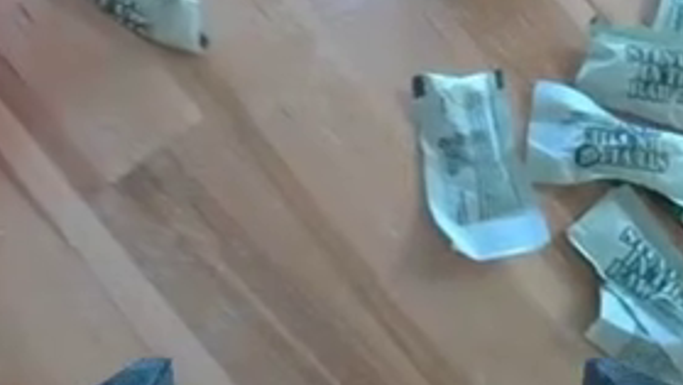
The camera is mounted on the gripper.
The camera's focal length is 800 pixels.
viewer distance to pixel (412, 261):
9.6 in
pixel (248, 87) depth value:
9.7 in
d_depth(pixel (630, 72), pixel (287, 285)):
1.5 in
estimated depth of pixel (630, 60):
10.6 in
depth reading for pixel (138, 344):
8.6 in
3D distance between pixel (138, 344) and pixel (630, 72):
7.1 in
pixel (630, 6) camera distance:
11.3 in
